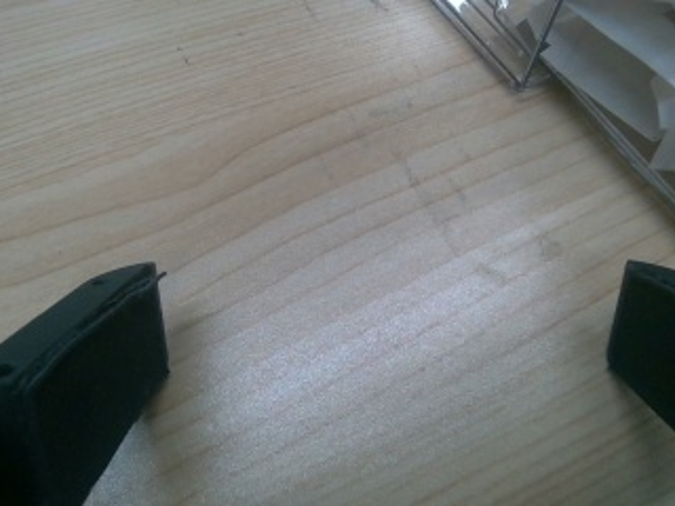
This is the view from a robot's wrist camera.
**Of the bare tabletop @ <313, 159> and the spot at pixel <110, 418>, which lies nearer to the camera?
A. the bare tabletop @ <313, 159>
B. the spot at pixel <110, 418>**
B

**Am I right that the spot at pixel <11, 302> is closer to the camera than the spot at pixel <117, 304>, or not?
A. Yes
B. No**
B

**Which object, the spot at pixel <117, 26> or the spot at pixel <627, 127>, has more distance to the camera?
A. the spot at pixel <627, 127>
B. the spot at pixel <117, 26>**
B

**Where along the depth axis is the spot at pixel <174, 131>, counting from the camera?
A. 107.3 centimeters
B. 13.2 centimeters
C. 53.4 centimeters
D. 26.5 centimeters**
B

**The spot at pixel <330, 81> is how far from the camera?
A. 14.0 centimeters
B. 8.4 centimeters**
A

